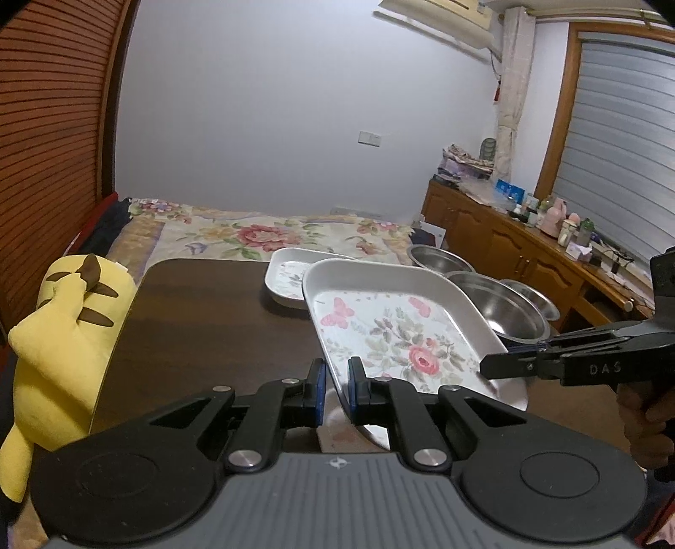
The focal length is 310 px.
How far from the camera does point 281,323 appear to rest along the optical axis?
0.354m

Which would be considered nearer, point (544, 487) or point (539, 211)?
point (544, 487)

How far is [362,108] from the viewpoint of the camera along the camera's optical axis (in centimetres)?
190.1

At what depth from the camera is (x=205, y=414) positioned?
0.071m

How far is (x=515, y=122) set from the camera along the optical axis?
1.771m

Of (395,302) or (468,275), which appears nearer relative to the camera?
(395,302)

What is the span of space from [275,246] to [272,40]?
4.937 ft

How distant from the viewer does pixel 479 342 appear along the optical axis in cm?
20.4

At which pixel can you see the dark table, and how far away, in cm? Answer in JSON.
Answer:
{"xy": [203, 321], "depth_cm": 32.5}

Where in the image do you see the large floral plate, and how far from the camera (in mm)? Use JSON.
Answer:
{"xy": [392, 334], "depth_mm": 201}

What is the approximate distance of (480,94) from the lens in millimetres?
1969

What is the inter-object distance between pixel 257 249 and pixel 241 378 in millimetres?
873

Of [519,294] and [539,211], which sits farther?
[539,211]

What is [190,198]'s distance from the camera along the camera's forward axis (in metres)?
1.921

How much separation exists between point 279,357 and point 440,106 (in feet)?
7.869

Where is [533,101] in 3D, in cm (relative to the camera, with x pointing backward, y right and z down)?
(-162.9, 139.5, -140.5)

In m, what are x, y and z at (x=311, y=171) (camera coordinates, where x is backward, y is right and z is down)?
(-2.072, -0.204, -0.863)

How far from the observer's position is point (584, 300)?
110.4 centimetres

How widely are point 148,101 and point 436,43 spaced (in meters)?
2.075
